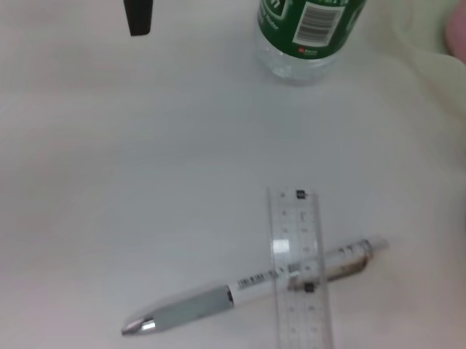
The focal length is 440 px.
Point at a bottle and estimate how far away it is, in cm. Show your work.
Position in the image: (301, 34)
Edge pixels: (255, 41), (345, 41)
Span in pixels = 345 - 255 = 90 px
True span: about 5.6 cm
Depth = focal length * true span / span in pixels = 440 * 5.6 / 90 = 27.4 cm
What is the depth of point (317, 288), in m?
0.237
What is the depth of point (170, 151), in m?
0.261
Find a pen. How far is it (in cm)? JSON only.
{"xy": [345, 261], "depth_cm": 24.3}
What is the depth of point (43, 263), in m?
0.227
